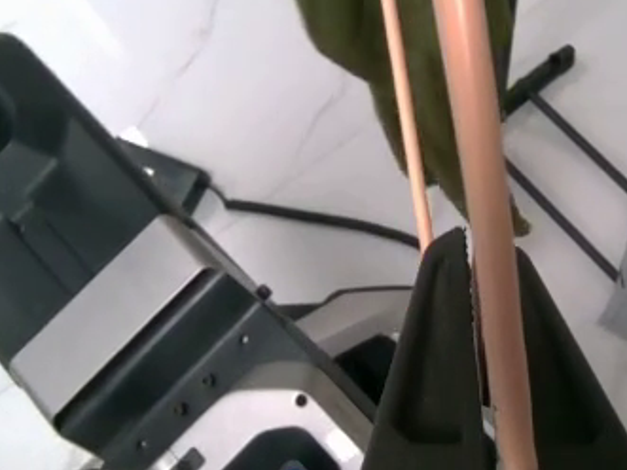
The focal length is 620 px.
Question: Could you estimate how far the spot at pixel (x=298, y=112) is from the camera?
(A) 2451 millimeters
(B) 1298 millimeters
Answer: B

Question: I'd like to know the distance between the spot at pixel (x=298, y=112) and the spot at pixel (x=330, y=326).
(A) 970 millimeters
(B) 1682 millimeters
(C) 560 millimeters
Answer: C

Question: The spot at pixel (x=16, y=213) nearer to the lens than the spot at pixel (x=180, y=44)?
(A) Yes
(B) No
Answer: A

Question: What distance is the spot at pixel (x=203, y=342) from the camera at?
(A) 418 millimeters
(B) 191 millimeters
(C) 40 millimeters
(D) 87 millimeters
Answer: A

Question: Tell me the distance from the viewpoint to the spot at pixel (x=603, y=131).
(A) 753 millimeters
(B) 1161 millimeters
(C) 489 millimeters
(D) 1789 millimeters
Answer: B

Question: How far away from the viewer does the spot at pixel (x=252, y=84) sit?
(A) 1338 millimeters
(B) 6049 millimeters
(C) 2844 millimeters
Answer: A

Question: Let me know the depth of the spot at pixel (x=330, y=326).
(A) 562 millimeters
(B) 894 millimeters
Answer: B

